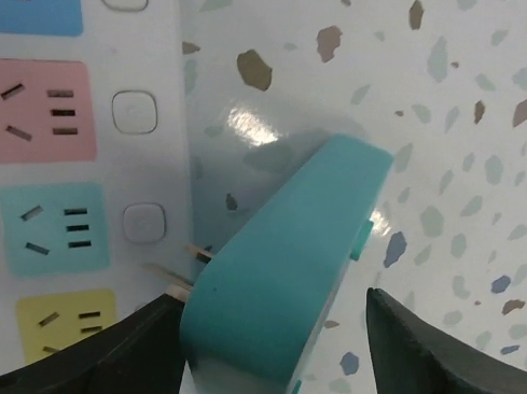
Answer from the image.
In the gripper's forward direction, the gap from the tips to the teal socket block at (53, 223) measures 2.3 cm.
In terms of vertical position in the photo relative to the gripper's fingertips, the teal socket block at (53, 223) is further up.
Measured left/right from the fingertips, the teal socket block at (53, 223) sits 8.2 cm left.
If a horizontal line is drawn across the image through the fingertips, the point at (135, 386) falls below it.
